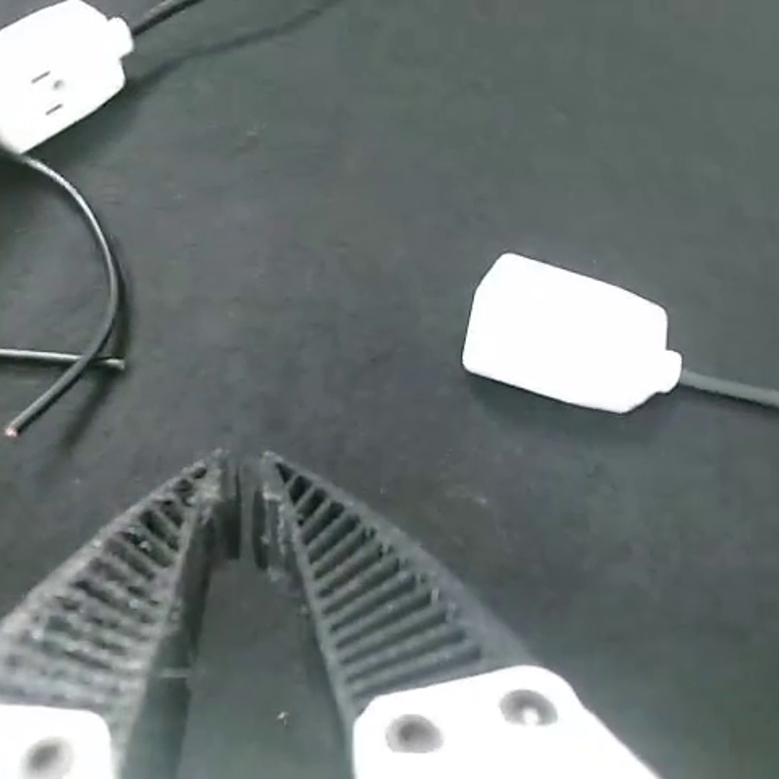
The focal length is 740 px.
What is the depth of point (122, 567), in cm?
10.0
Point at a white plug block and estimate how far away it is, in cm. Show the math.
Position in the image: (557, 333)
Edge pixels: (472, 307), (680, 372)
Apparent size = √((680 - 472)² + (372 - 307)²) = 218 px
True size ≈ 5.5 cm
Distance = focal length × true size / apparent size = 740 × 5.5 / 218 = 18.7 cm
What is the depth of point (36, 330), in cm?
21.5
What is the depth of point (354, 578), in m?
0.100
